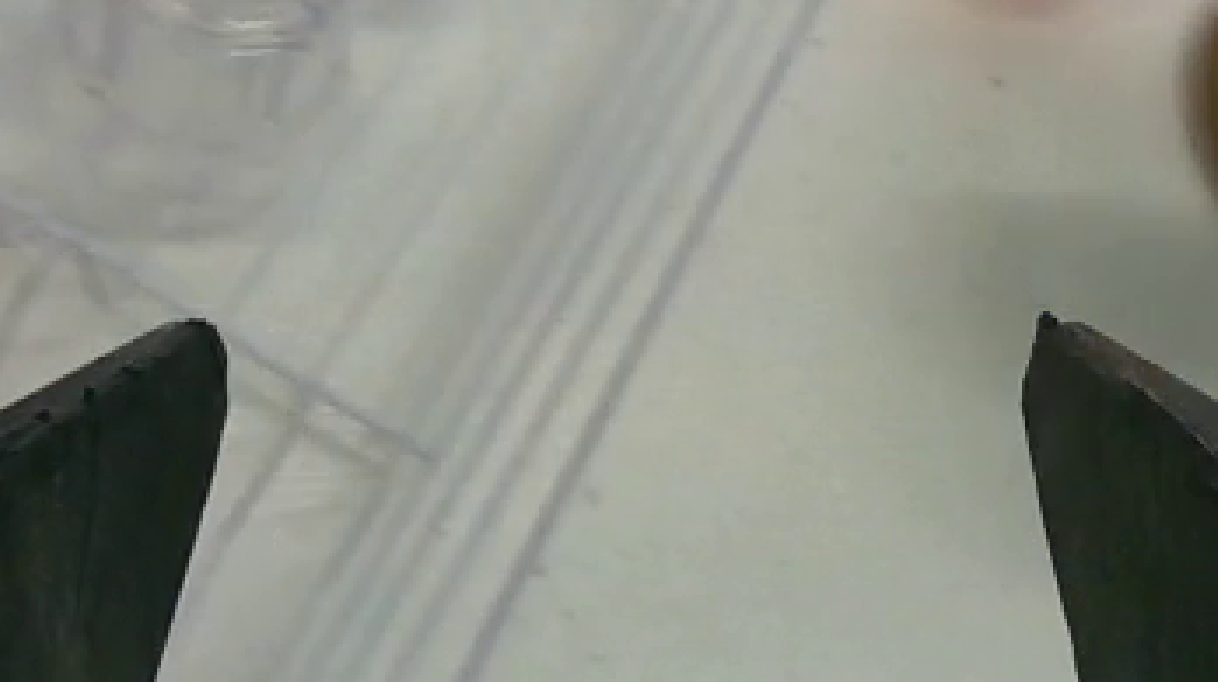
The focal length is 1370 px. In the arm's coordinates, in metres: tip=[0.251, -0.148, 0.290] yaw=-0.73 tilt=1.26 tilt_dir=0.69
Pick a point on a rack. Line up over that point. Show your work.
Rack: at (435, 306)
Going straight down, the gripper lands at: (231, 625)
Offset right in the picture ≈ 0.052 m
Offset up in the picture ≈ 0.101 m
Picture right, in the arm's axes = (cos(yaw), sin(yaw)) = (cos(-0.73), sin(-0.73)) = (0.745, -0.667)
Picture up, in the arm's axes = (-sin(yaw), cos(yaw)) = (0.667, 0.745)
Move = offset right × picture right + offset up × picture up = 0.052 × (0.745, -0.667) + 0.101 × (0.667, 0.745) = (0.106, 0.041) m
Goal = tip + move = (0.251, -0.148) + (0.106, 0.041) = (0.357, -0.107) m
Distance to move = √(0.106² + 0.041²) = 0.114 m
Lined up to begin with (within 0.02 m)? 0.114 ≥ 0.02, so no
